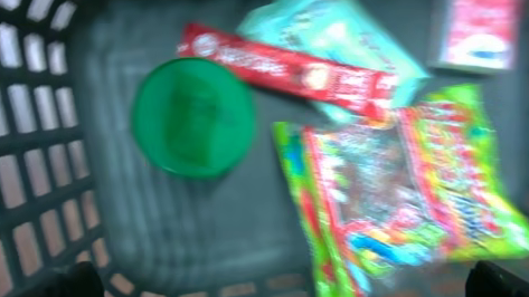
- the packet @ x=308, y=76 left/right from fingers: Right: 1.4cm.
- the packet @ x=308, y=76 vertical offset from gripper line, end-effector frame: Up: 0.8cm.
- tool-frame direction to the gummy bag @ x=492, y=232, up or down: Down.
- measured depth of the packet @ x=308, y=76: 25.8cm.
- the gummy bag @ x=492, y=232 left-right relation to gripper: Right.
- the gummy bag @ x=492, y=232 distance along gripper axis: 13.7cm.
